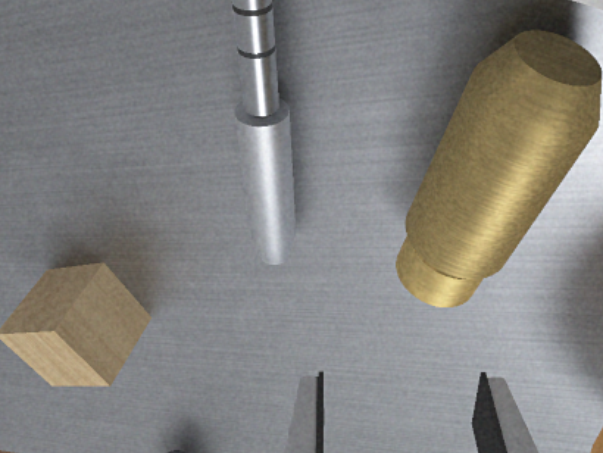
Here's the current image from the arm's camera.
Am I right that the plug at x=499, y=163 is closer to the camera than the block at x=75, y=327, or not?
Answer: yes
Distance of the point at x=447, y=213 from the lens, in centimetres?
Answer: The point at x=447, y=213 sits about 10.1cm away.
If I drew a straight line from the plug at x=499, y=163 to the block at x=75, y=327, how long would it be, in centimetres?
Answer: Around 12.1cm.
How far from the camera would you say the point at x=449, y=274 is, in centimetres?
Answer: The point at x=449, y=274 sits about 10.9cm away.
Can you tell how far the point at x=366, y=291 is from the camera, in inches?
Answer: 5.9in, roughly.
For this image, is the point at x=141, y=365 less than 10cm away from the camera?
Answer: no
